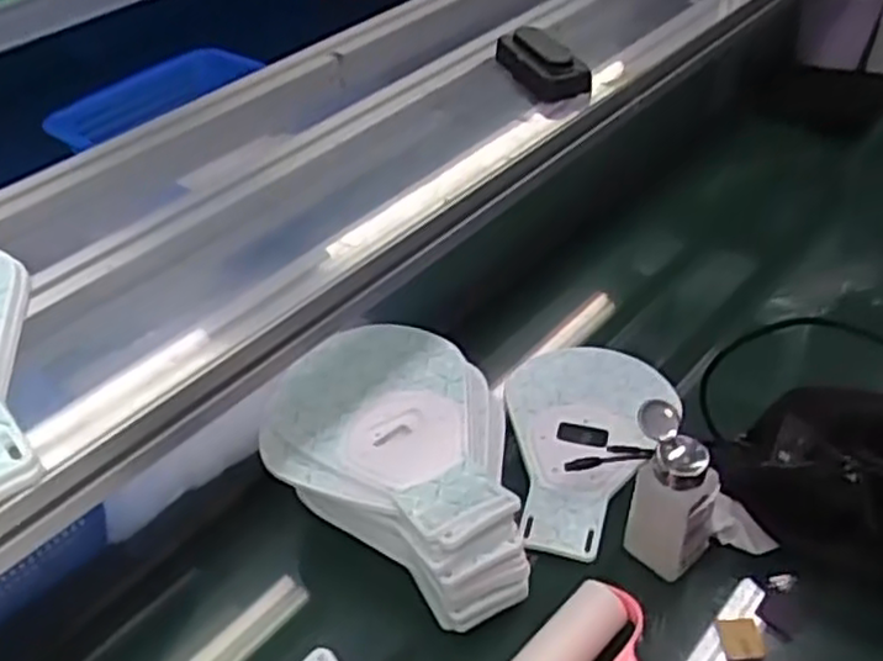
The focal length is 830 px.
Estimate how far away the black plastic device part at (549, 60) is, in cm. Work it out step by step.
Edge pixels: (507, 33), (576, 96)
Real size: about 8.2 cm
Apparent size = sqrt((576 - 507)^2 + (96 - 33)^2) = 93 px
Depth = focal length * real size / apparent size = 830 * 8.2 / 93 = 73.2 cm
